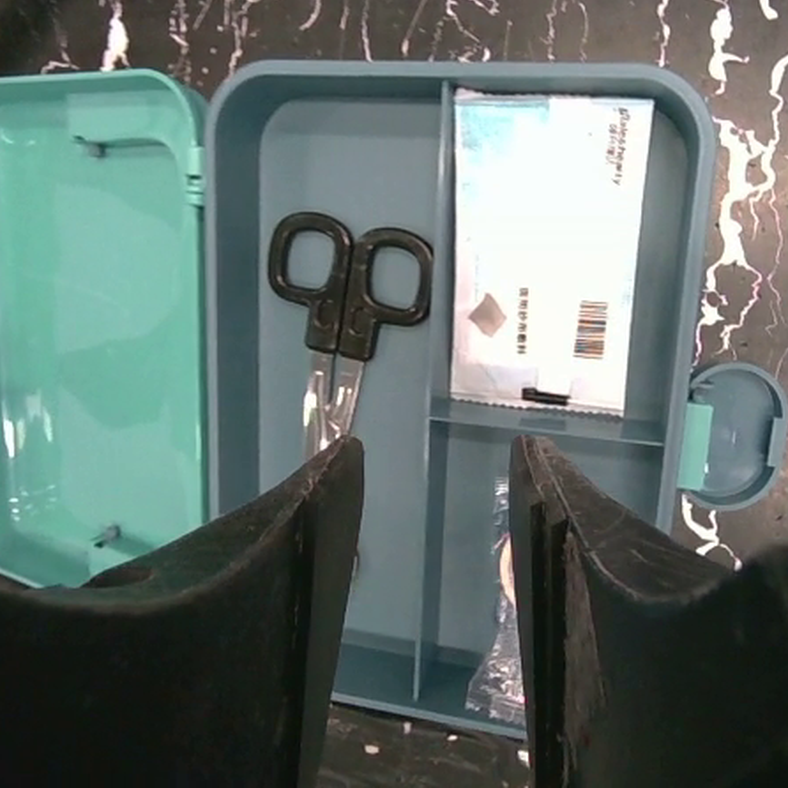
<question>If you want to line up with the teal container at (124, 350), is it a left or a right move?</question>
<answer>Easy: left.</answer>
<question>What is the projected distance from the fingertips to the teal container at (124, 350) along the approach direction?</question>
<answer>Estimated 114 mm.</answer>
